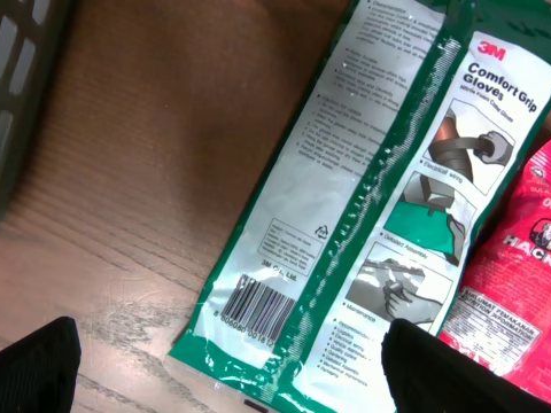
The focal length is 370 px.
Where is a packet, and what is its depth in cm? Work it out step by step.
Position in the image: (431, 96)
Edge pixels: (282, 140), (473, 239)
Size in the image = √((473 - 282)² + (239 - 140)²) = 215 px
Real size ≈ 12.7 cm
Depth = focal length · real size / size in the image = 370 · 12.7 / 215 = 21.9 cm
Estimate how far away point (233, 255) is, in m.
0.224
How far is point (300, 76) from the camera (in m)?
0.234
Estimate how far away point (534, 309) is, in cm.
20.5
